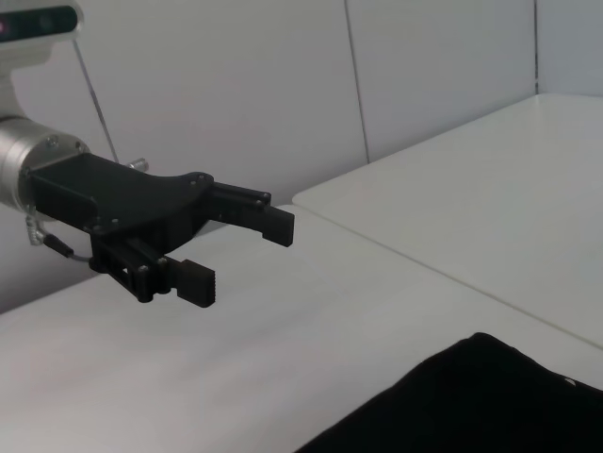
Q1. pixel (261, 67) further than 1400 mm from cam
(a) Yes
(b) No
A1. (b)

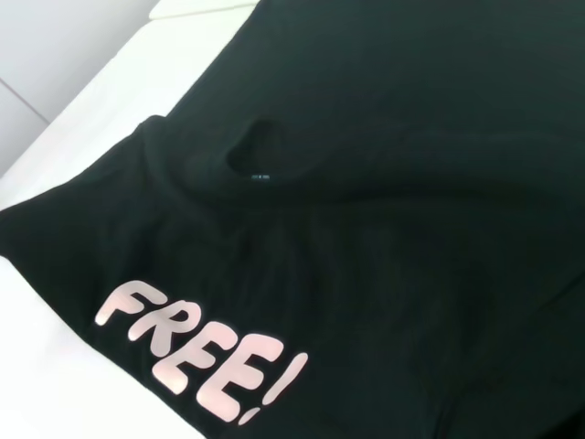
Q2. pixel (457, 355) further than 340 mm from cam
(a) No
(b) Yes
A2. (a)

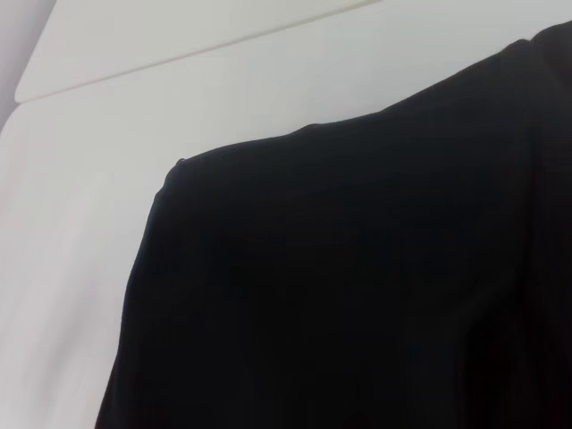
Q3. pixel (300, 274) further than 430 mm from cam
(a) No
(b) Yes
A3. (a)

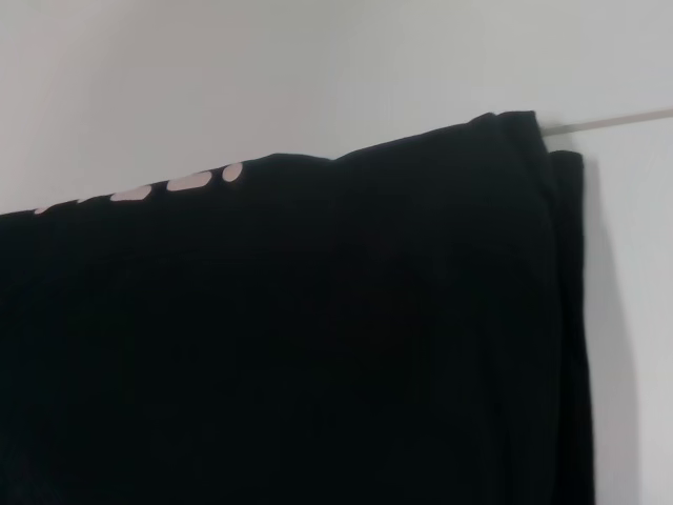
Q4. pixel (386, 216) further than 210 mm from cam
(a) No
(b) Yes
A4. (b)

